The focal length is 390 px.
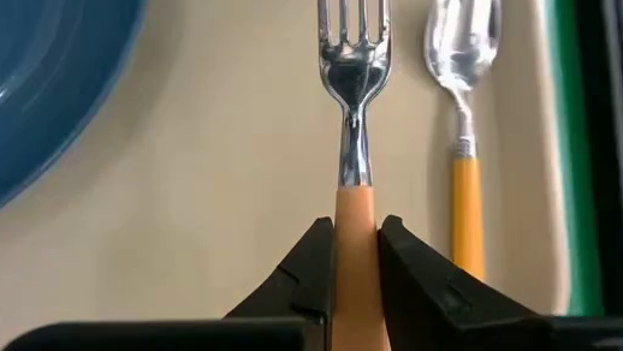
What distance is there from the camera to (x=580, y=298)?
0.21m

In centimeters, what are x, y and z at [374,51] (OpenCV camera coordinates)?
(1.7, -3.3, 10.3)

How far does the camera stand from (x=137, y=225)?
0.17 metres

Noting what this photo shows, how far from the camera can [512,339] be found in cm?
4.1

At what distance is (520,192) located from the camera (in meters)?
0.21

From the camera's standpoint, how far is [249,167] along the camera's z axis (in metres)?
0.18

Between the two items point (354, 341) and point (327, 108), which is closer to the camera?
point (354, 341)

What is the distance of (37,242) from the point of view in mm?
159

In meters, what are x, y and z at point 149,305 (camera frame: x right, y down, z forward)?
(-0.067, 0.055, 0.166)

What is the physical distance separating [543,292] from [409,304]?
0.535 ft

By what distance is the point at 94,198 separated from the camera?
16.7 centimetres

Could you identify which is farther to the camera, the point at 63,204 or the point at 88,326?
the point at 63,204

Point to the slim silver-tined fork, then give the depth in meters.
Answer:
(354, 117), 0.103 meters

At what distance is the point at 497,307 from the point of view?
0.06 m

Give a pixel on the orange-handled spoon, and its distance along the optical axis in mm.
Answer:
(463, 103), 210 mm

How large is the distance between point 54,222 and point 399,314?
0.15 metres

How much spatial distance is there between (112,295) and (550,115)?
22.6cm

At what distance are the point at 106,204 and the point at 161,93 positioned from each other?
0.06 meters
